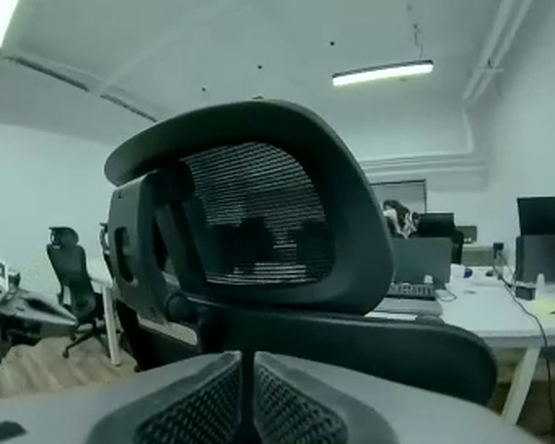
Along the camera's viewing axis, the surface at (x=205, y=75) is 3.4 m out.
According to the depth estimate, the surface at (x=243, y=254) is 0.2 m from the camera.
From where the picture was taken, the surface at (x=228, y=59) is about 3.1 m away.
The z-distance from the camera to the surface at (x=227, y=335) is 0.2 m.
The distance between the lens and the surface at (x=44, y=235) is 2.4 m.
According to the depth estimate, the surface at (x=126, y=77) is 3.1 m from the camera.
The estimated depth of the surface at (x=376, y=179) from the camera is 4.1 m.
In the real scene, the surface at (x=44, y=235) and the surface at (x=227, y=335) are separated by 3.7 m, point to point.
